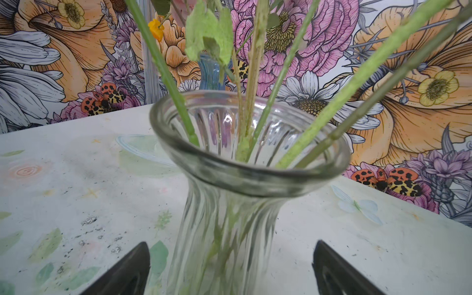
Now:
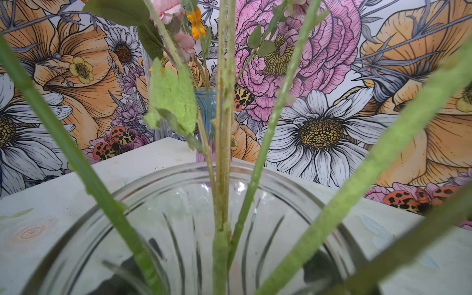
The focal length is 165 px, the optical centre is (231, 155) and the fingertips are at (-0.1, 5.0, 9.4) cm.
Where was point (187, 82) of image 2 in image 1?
[227, 23]
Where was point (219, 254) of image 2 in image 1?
[241, 154]
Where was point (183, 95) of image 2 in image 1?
[222, 33]
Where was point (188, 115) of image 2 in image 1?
[225, 50]
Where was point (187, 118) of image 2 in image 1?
[224, 52]
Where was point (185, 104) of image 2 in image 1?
[223, 41]
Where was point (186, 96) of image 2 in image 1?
[224, 34]
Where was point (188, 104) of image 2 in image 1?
[225, 41]
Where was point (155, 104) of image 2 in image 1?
[201, 35]
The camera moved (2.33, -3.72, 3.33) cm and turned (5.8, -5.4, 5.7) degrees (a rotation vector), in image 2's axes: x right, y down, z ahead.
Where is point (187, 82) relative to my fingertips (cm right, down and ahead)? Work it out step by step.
In image 1: (227, 23)
Lens distortion: small
With the camera's turn undone = (227, 23) rotated by (-5.8, 5.4, -5.7) degrees = (231, 49)
Shift in x = 231 - 187 = 44 px
Pixels from centre = 231 - 231 = 0 px
Depth = (focal length × move right - pixels from centre × move ahead) / shift = (165 × 2.33 - 0 × 3.33) / 44 = (384.45 - 0) / 44 = 384.45 / 44 = 8.7 cm
Right of the camera ≈ -2.3 cm
Down from the camera ≈ -3.6 cm
Offset = (right, down, depth) - fingertips = (-2.3, -3.6, 8.7) - (-0.1, 5.0, 9.4) = (-2.2, -8.6, -0.7) cm
Would the fingertips close on that exact spot? no
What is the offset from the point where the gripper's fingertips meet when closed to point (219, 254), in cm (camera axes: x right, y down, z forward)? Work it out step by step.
In image 1: (241, 154)
Lens distortion: small, but non-square pixels can throw off triangulation
Estimated depth ≈ 8.3 cm
Right of the camera ≈ -0.6 cm
Down from the camera ≈ 4.6 cm
Offset = (right, down, depth) - fingertips = (-0.6, 4.6, 8.3) - (-0.1, 5.0, 9.4) = (-0.5, -0.4, -1.1) cm
Would the fingertips close on that exact spot? yes
